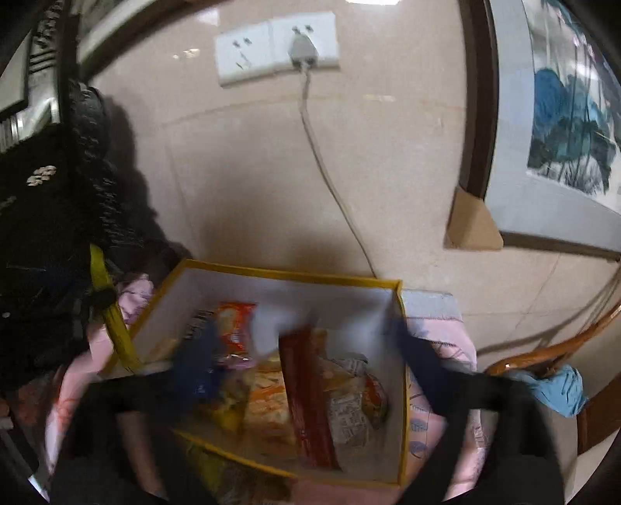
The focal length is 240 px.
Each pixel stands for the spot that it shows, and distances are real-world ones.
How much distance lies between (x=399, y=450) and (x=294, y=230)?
1.118 ft

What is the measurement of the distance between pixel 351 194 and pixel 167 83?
360mm

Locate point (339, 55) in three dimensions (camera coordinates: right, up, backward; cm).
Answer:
(3.9, 24.6, -21.5)

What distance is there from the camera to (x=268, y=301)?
339mm

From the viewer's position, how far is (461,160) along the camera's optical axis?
0.845 ft

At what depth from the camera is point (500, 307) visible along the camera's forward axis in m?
0.40

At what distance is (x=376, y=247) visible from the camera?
0.38 metres

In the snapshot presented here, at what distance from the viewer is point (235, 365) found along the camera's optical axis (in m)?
0.30

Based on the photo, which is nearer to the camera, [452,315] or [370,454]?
[370,454]

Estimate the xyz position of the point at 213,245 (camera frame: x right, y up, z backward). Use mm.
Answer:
(-189, 19, -454)

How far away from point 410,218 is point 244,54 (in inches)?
13.27

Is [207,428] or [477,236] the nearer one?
[207,428]

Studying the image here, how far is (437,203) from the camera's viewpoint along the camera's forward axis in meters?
0.31

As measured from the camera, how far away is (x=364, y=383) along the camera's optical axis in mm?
249

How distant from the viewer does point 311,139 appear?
0.30 metres

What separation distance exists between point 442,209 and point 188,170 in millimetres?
422

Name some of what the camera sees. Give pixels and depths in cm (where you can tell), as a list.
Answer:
- tiled wall (241, 163): 33.8 cm
- socket (275, 46)

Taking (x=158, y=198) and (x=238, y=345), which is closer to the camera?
(x=238, y=345)
